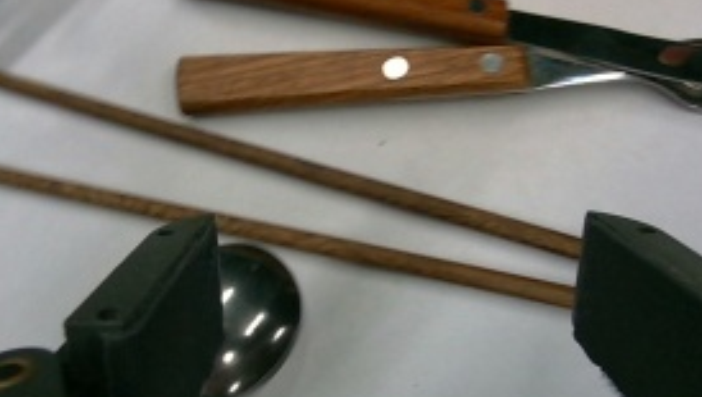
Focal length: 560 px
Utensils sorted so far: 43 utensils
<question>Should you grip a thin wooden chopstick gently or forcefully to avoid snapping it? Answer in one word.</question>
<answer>Gently</answer>
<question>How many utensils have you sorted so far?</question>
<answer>I have sorted 43 utensils so far.</answer>
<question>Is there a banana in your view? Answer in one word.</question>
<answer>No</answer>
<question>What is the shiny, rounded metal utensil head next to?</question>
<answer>It is next to one of the wooden chopsticks.</answer>
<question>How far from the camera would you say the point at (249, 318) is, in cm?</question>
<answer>15.0</answer>
